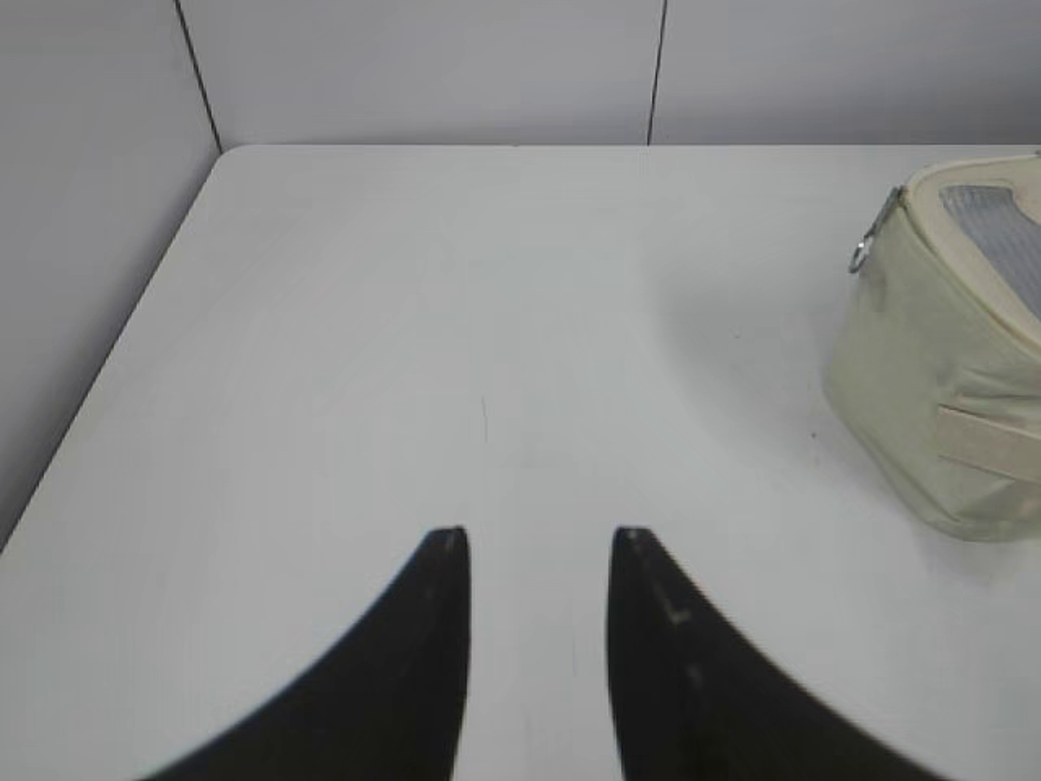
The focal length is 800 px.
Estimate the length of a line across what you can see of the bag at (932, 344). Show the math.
Actual size ≈ 18.0 cm
Endpoints: (932, 166), (932, 526)
Size in the image = 526 − 166 = 360 px
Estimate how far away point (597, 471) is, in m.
0.439
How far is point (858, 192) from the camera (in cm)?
64.1
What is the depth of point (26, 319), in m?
0.445
